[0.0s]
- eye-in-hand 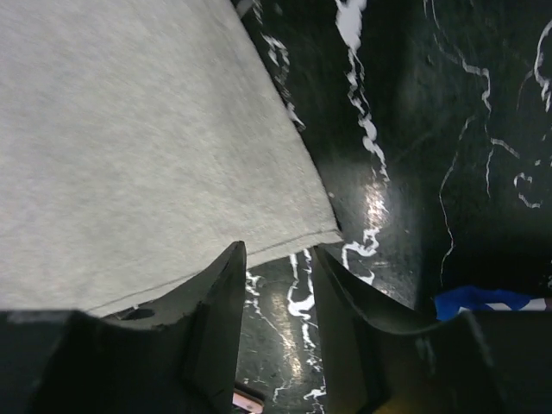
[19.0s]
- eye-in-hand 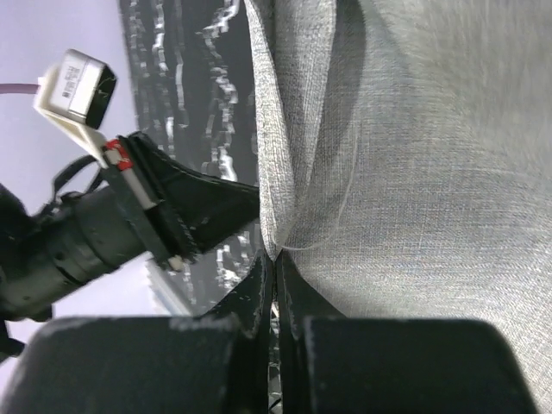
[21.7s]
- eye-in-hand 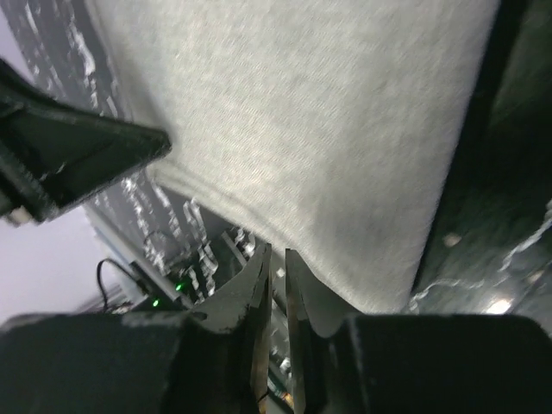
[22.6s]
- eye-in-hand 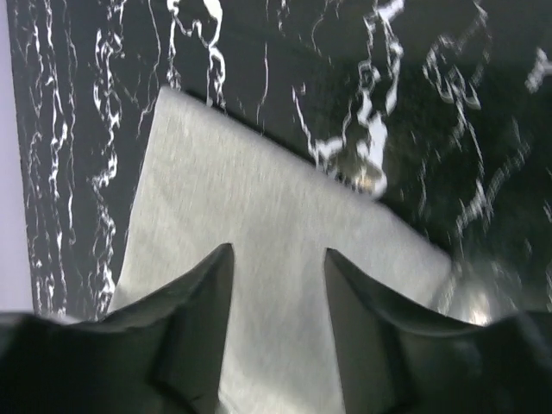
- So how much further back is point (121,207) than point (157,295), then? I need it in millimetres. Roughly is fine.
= 281
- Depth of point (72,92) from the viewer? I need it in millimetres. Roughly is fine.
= 387
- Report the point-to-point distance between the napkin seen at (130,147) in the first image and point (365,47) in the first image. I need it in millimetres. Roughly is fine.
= 146
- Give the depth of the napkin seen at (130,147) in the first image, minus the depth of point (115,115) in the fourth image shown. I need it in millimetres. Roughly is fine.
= -142
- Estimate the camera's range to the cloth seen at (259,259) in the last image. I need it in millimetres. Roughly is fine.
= 271
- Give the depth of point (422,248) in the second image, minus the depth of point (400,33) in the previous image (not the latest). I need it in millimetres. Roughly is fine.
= 77
